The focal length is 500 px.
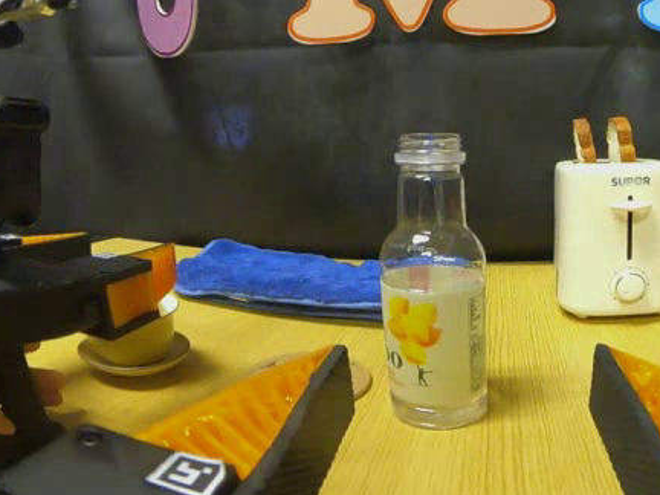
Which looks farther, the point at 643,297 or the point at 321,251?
the point at 321,251

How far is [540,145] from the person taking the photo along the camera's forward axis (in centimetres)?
58.3

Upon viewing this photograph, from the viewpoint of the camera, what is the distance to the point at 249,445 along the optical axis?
0.359 feet

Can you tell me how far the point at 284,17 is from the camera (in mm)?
633

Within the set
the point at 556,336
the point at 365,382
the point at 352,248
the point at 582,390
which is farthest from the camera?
the point at 352,248

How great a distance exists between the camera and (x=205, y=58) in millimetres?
703

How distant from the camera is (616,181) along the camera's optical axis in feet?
1.202

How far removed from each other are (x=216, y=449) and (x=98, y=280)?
8.17 inches

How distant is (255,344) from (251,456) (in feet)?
1.149

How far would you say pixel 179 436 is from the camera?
0.112 meters

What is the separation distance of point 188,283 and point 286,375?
0.447 meters

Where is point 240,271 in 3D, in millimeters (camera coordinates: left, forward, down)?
(104, 561, 34)

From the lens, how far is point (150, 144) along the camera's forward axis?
0.799 meters

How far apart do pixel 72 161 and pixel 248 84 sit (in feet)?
1.521

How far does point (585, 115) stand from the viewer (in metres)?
0.547

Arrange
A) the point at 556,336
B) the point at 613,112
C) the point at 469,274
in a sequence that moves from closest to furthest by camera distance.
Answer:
the point at 469,274 → the point at 556,336 → the point at 613,112

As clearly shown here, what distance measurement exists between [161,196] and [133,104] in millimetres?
185

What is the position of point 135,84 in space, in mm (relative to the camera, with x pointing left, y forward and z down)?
(362, 776, -291)

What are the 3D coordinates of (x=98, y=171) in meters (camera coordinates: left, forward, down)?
(0.458, 0.869, -0.132)

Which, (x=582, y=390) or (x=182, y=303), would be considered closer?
(x=582, y=390)

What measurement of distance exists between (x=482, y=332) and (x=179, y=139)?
65.2cm

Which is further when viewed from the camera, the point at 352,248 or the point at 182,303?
the point at 352,248

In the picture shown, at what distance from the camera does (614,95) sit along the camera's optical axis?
1.716 feet
